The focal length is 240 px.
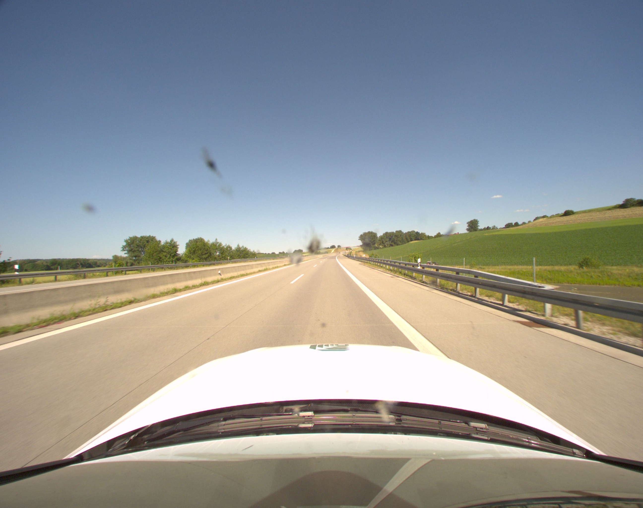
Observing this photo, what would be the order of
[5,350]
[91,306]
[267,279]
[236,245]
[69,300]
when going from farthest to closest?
[236,245]
[267,279]
[91,306]
[69,300]
[5,350]

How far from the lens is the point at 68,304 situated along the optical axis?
636 centimetres

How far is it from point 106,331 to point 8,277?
57.6 ft

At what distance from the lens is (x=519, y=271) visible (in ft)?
212

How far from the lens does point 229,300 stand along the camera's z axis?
8.31 meters

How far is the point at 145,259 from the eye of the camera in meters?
35.7

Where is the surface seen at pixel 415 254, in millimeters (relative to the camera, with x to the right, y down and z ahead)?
(12146, 195, 32491)

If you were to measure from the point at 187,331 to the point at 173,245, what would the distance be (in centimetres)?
3930

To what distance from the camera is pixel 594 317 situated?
208 inches

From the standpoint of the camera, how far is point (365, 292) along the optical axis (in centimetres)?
970

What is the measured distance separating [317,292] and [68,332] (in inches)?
272

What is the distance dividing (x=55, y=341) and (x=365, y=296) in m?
7.69

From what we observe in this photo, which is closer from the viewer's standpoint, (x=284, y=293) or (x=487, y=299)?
(x=487, y=299)

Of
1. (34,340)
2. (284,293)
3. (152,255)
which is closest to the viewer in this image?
(34,340)

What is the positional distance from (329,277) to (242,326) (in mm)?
11459

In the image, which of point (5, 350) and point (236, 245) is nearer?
point (5, 350)

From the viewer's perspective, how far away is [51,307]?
19.6ft

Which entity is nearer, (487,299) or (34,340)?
(34,340)

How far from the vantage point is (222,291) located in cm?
1037

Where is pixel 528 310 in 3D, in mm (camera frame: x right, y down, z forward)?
(5075, 1440, 6020)

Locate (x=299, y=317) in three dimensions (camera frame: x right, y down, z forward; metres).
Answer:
(-0.64, 1.56, 5.83)

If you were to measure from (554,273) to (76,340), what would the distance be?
82.3 meters

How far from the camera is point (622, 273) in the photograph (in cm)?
5170
